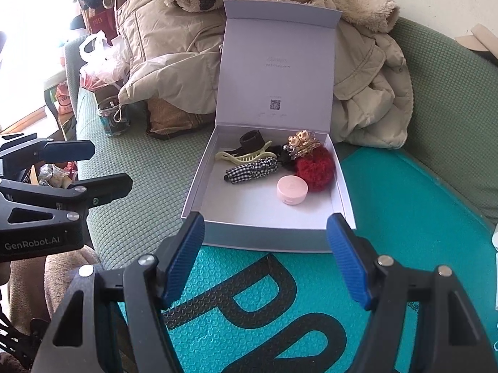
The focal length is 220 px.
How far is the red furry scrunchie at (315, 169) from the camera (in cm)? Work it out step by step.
True span ≈ 6.1 cm
Opposite edges: (308, 155), (326, 186)
Span in pixels = √((326 − 308)² + (186 − 155)²) = 36 px
Distance = focal length × true span / span in pixels = 220 × 6.1 / 36 = 37.3 cm
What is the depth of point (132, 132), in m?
0.473
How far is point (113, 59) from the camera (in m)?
0.428
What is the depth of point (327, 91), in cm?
41.1
